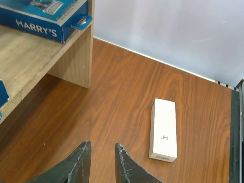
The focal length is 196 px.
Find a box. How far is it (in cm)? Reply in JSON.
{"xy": [164, 129], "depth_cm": 48.1}
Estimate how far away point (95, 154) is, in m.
0.455
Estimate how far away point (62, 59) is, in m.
0.520
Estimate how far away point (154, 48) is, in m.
0.734
